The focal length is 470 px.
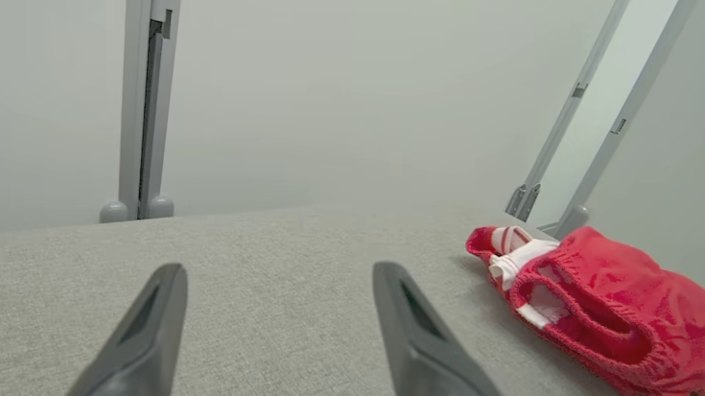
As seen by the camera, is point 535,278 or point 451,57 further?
point 451,57

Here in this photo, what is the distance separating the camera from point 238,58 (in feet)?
2.202

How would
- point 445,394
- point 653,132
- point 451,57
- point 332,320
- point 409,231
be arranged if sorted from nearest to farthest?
point 445,394, point 332,320, point 409,231, point 451,57, point 653,132

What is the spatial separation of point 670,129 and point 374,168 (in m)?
0.632

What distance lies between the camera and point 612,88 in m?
1.170

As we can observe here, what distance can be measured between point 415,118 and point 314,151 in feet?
0.756

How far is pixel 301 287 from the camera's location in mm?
340

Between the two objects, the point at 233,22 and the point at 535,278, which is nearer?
the point at 535,278

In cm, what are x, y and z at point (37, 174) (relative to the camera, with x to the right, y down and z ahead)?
(-39.7, -3.3, 54.8)

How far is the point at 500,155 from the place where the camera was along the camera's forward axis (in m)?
1.171

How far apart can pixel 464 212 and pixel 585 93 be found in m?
0.775

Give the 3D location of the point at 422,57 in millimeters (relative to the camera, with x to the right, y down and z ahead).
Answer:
(121, -250, 885)

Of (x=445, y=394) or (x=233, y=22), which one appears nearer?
(x=445, y=394)

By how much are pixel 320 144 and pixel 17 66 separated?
471 millimetres

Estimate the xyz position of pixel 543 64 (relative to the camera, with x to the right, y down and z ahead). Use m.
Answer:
(0.408, -0.287, 1.102)

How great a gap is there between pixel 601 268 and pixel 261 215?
29.5 centimetres

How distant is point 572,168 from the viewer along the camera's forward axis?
124.7 cm

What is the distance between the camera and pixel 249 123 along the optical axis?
728 mm

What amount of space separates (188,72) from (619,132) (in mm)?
968

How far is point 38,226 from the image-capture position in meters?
0.570

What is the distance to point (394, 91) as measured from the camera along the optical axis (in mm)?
881

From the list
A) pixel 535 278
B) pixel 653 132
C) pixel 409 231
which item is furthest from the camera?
pixel 653 132

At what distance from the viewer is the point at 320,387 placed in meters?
0.253
